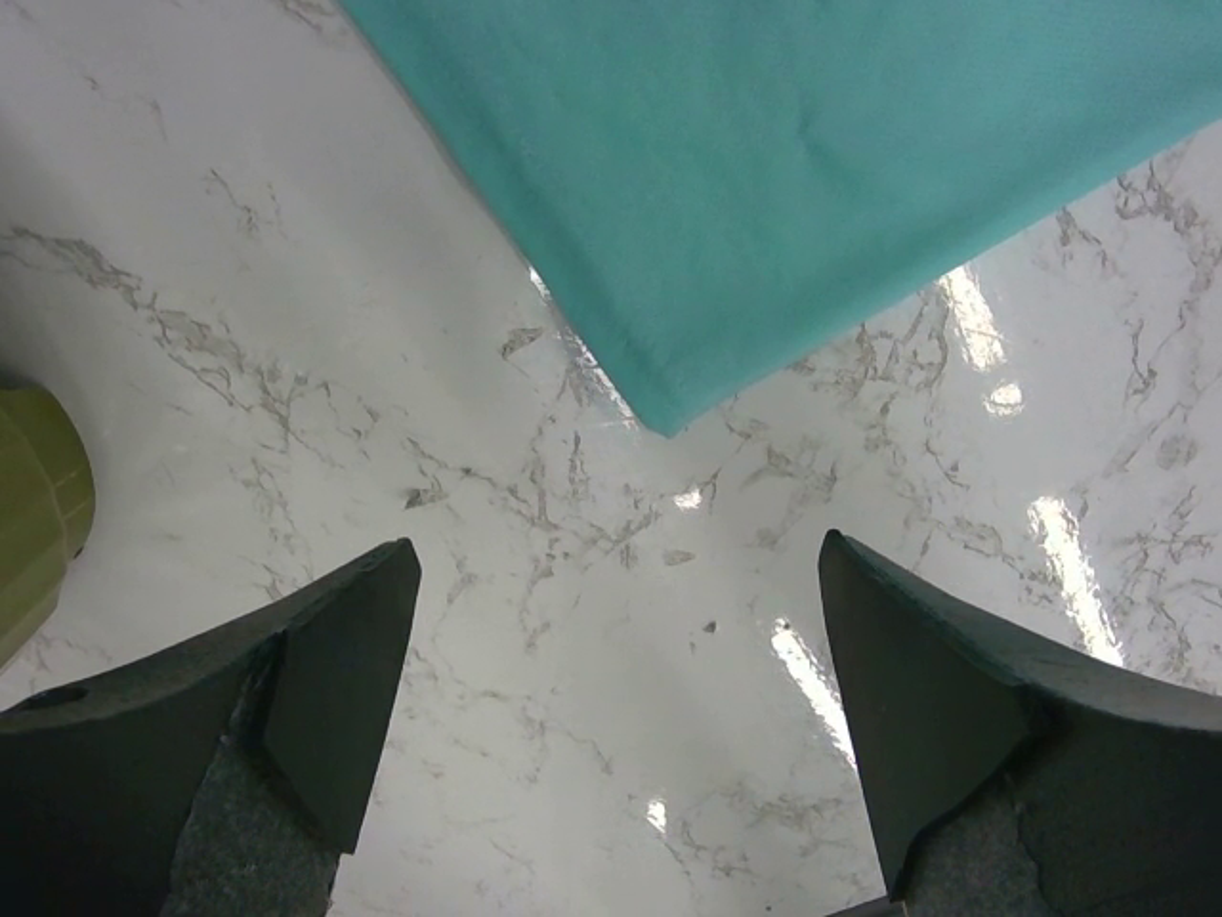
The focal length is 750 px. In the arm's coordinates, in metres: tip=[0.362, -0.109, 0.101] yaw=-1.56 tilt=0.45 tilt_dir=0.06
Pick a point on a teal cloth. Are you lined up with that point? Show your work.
Teal cloth: at (722, 176)
Going straight down, the gripper lands at: (623, 408)
Error right in the image: about 0.027 m
Error up in the image: about 0.065 m
Image right, in the arm's axes = (cos(yaw), sin(yaw)) = (cos(-1.56), sin(-1.56)) = (0.011, -1.000)
Image up, in the arm's axes = (-sin(yaw), cos(yaw)) = (1.000, 0.011)
Move = error right * image right + error up * image up = 0.027 * (0.011, -1.000) + 0.065 * (1.000, 0.011) = (0.065, -0.026) m
Target = tip + move = (0.362, -0.109) + (0.065, -0.026) = (0.427, -0.135) m
Length of the move = sqrt(0.065^2 + (-0.026)^2) = 0.070 m
Lined up (within 0.02 m)? 0.070 >= 0.02, so no
